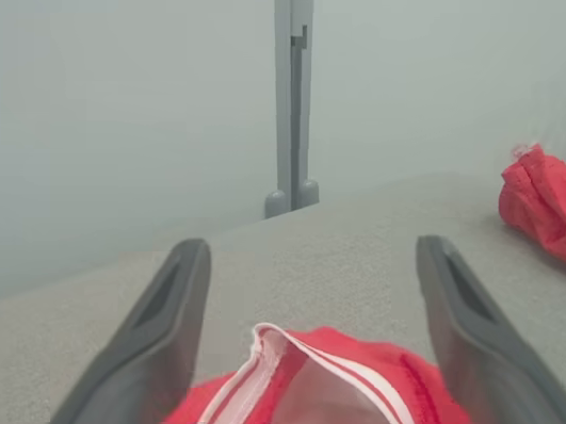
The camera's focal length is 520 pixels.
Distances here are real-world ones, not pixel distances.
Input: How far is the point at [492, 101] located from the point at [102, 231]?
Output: 80.8 cm
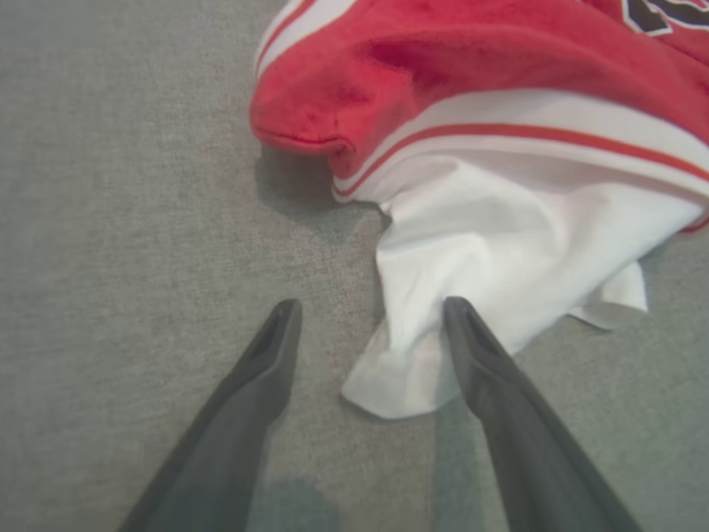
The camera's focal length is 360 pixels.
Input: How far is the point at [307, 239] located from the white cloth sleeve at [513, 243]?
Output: 6.3 cm
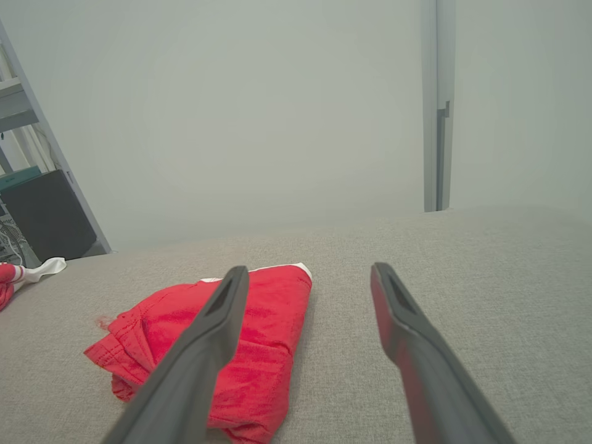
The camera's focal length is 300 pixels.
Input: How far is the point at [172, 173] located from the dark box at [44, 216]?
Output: 109.7 cm
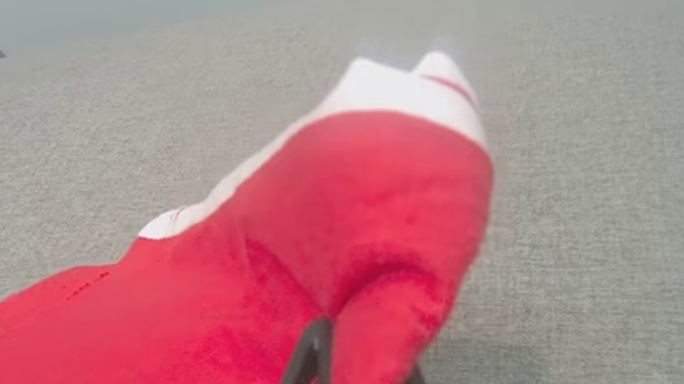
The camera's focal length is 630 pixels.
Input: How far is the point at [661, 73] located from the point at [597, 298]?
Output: 10.4 cm
